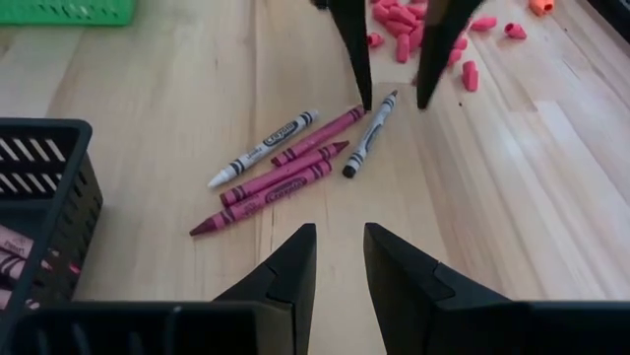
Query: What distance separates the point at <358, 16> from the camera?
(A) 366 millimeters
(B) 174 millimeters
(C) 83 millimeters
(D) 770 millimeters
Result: B
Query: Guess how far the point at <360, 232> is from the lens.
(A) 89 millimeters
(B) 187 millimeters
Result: B
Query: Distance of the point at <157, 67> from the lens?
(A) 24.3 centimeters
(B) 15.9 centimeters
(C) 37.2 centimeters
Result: A
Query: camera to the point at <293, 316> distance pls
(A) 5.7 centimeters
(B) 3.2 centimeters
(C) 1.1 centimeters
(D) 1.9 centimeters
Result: A
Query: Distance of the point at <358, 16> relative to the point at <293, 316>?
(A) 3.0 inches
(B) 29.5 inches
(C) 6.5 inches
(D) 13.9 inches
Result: C
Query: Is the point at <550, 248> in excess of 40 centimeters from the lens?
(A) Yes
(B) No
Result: B
